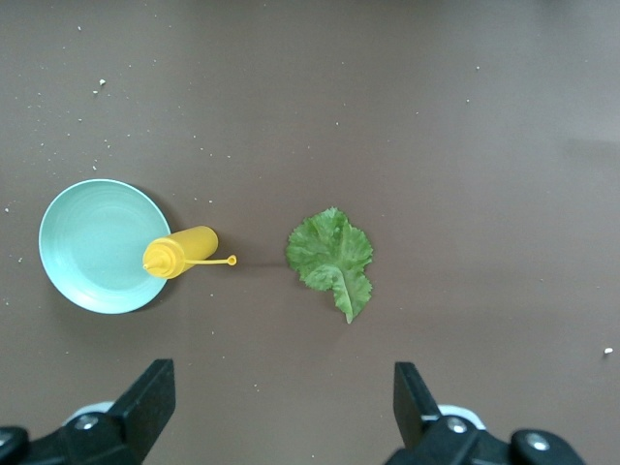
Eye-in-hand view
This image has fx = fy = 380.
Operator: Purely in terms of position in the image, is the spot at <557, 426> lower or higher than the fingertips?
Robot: lower
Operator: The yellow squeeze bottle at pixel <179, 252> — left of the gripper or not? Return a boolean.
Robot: true
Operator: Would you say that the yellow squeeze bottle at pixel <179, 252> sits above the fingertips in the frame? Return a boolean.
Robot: true
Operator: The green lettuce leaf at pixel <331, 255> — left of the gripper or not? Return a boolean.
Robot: false
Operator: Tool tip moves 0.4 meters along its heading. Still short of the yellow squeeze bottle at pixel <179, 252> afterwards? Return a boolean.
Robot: false
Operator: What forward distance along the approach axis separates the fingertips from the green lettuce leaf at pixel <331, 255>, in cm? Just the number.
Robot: 38.5
